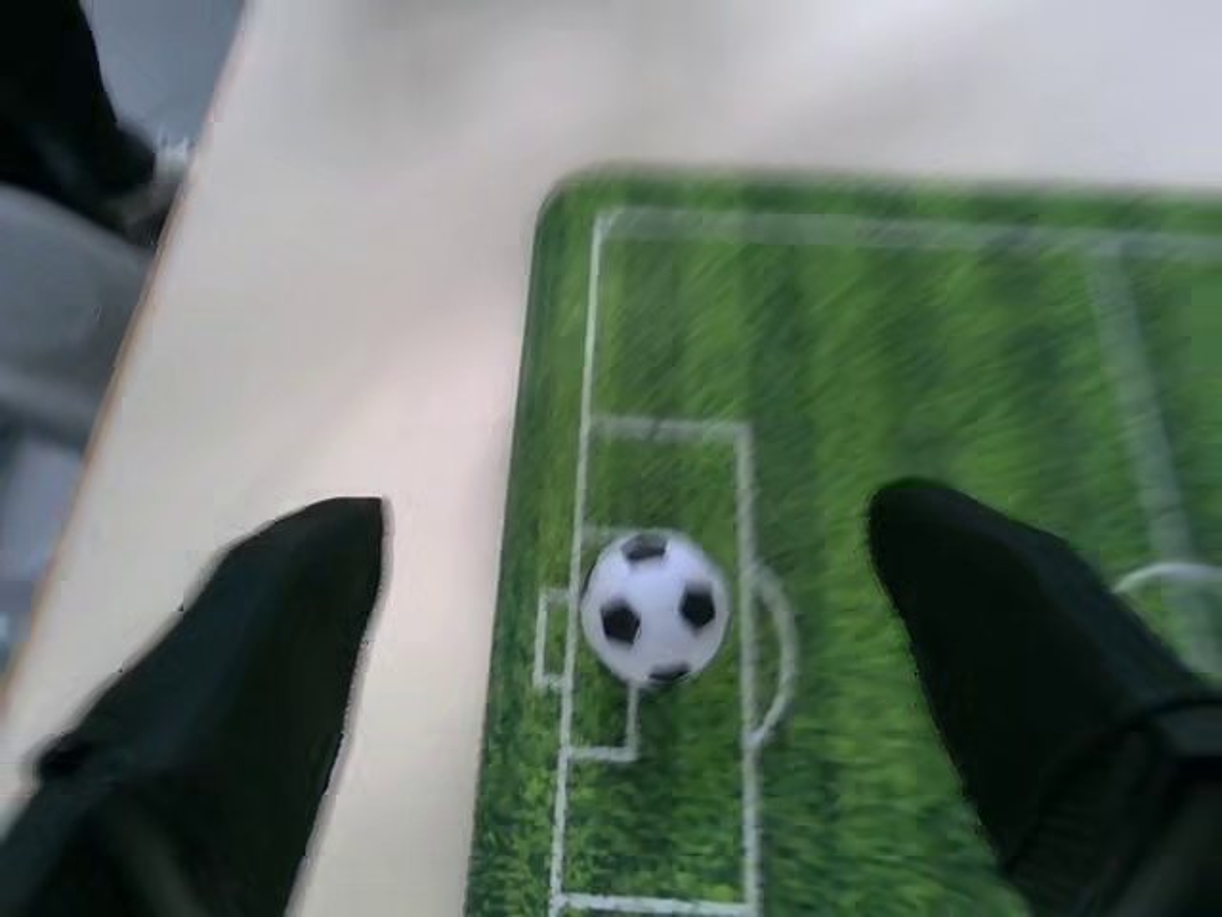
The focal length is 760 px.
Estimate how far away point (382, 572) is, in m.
0.101
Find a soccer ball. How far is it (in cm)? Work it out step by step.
Position in the image: (655, 600)
Edge pixels: (654, 530), (654, 684)
Span in pixels = 684 − 530 = 154 px
Actual span ≈ 2.6 cm
Depth = focal length × actual span ÷ span in pixels = 760 × 2.6 ÷ 154 = 12.8 cm
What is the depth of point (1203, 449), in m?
0.139
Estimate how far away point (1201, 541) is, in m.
0.133
